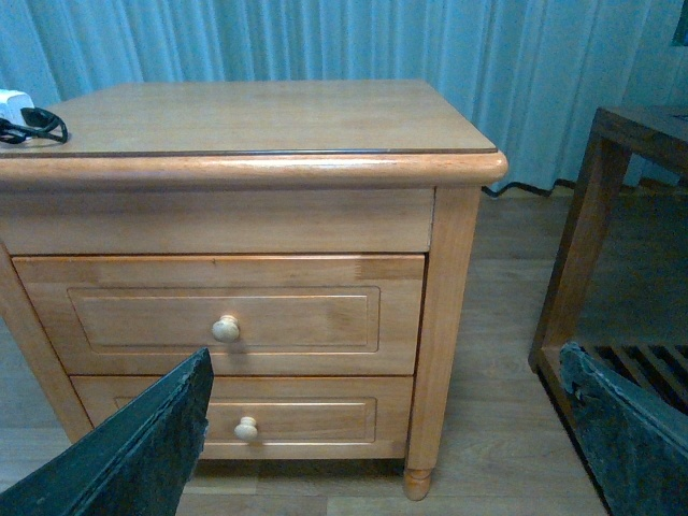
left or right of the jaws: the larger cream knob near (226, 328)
Left
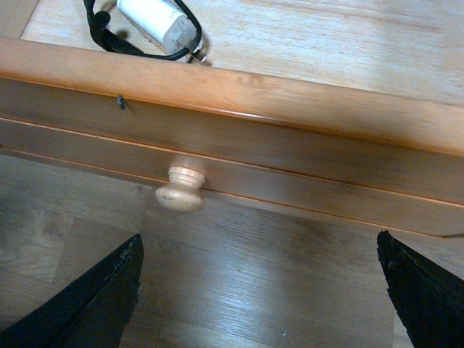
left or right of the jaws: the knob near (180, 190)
Left
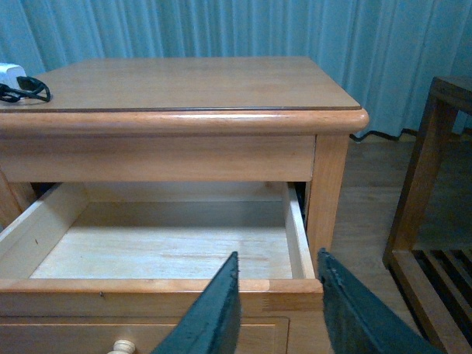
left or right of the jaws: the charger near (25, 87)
Left
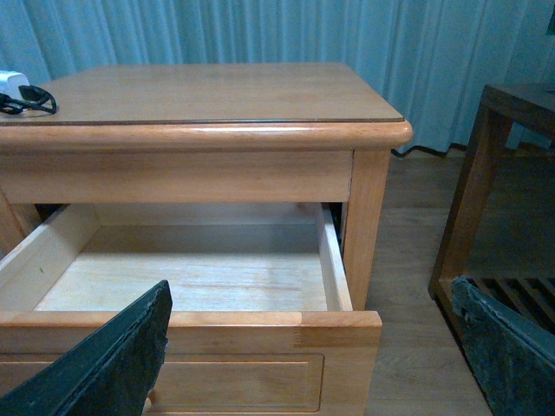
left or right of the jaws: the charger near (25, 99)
Left
